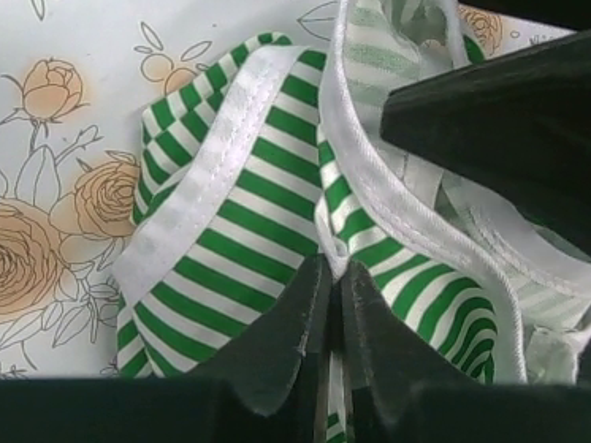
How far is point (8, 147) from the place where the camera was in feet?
0.630

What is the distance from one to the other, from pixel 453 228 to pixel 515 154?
0.101 feet

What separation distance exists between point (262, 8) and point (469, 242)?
0.360 ft

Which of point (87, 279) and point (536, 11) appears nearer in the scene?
point (536, 11)

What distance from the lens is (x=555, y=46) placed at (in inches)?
3.99

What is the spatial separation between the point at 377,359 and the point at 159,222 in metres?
0.096

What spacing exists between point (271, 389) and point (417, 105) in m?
0.070

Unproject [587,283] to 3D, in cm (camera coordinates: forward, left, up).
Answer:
(15.8, -7.6, -1.6)

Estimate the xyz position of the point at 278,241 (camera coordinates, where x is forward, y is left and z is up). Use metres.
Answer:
(0.161, 0.004, -0.005)

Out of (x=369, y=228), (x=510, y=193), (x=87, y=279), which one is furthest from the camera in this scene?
(x=87, y=279)

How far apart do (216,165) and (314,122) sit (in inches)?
1.10

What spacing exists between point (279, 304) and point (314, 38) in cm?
12.9

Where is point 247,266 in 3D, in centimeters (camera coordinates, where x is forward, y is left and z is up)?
(16.3, 1.2, -1.2)

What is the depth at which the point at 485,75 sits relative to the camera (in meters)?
0.110

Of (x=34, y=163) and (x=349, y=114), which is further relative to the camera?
(x=34, y=163)

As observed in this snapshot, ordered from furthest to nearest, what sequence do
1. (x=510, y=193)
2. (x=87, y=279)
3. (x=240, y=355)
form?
(x=87, y=279) > (x=510, y=193) > (x=240, y=355)

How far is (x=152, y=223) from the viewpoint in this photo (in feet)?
0.552

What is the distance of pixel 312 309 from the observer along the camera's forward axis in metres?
0.109

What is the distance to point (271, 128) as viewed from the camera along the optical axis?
6.34 inches

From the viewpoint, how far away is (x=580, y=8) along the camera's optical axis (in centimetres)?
14.8

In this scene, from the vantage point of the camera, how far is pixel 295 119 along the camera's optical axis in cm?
16.1

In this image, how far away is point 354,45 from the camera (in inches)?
6.18

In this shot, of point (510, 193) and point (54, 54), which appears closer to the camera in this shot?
point (510, 193)
